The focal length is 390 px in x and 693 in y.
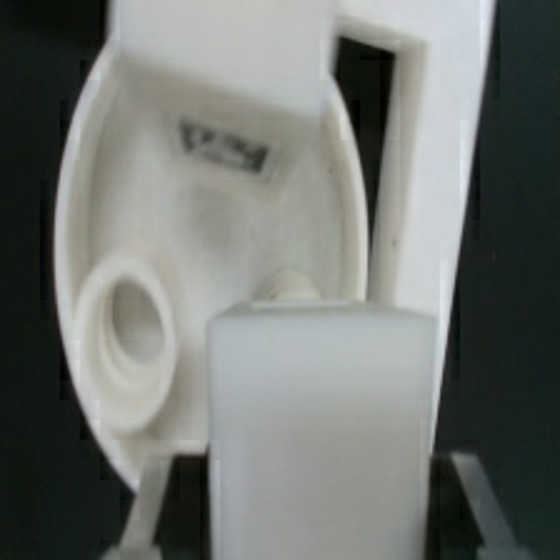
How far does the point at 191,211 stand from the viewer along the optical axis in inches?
5.85

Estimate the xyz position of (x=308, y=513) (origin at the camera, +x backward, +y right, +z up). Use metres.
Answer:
(-0.071, 0.004, -0.024)

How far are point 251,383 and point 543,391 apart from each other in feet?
0.542

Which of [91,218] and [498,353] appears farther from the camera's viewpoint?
[498,353]

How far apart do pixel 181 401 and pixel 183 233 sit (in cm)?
3.7

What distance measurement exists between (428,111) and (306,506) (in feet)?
0.298

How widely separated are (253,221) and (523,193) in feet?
0.370

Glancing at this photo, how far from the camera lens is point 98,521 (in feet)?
0.554

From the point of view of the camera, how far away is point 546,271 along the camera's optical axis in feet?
0.561

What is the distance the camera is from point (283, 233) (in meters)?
0.153

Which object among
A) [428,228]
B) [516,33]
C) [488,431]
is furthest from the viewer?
[488,431]

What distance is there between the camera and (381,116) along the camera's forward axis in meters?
0.155

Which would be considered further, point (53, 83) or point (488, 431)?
point (488, 431)

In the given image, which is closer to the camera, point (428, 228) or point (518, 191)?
point (428, 228)

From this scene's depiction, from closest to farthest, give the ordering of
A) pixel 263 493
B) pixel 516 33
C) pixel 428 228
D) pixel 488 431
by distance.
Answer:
pixel 263 493
pixel 428 228
pixel 516 33
pixel 488 431

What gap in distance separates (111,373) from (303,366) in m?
0.098

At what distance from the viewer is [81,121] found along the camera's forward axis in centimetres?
12.7

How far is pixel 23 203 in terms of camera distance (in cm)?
14.9

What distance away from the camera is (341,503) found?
0.071m

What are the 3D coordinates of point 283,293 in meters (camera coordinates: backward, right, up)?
(-0.152, 0.000, -0.004)

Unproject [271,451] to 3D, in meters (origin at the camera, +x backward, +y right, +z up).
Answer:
(-0.071, -0.002, -0.018)

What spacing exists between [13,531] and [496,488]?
213 millimetres

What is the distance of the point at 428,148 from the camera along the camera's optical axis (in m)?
0.132
